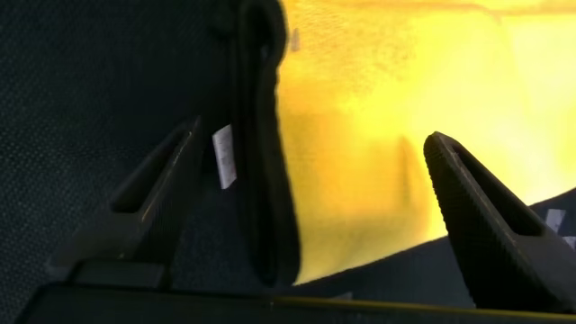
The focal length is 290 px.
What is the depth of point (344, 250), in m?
0.12
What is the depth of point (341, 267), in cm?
12.3
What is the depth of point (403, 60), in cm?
13.3
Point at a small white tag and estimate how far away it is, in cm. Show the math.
Position in the image: (222, 135)
Endpoints: (221, 129), (229, 186)
Apparent size = √((229 - 221)² + (186 - 129)²) = 58 px
Real size ≈ 2.5 cm
Depth = focal length · real size / apparent size = 290 · 2.5 / 58 = 12.5 cm
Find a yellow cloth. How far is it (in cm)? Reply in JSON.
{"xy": [402, 68], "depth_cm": 13.3}
